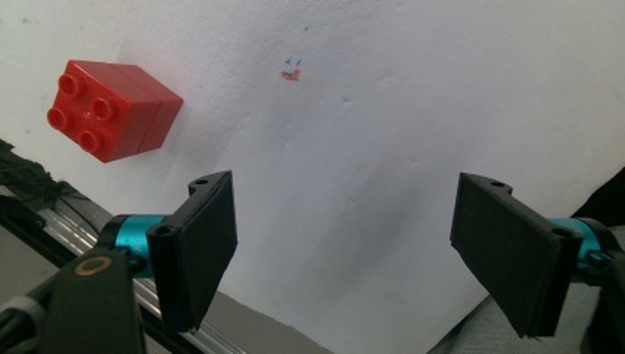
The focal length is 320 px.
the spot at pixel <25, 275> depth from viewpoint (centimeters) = 83
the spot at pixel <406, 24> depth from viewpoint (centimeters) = 13
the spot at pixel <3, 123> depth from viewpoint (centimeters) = 19
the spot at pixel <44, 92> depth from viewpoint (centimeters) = 17
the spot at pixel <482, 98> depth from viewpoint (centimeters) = 13
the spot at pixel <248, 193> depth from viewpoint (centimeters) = 16
